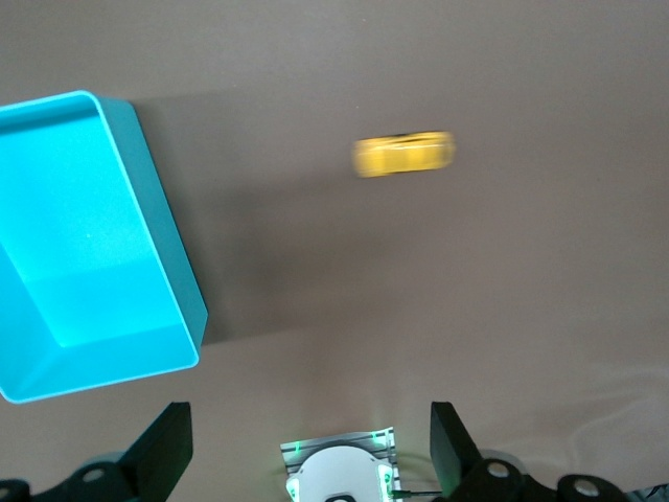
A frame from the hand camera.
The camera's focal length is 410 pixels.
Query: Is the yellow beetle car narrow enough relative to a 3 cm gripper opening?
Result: No.
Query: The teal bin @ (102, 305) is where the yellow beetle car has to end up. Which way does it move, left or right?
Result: Left.
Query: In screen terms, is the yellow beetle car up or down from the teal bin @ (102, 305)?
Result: Up.
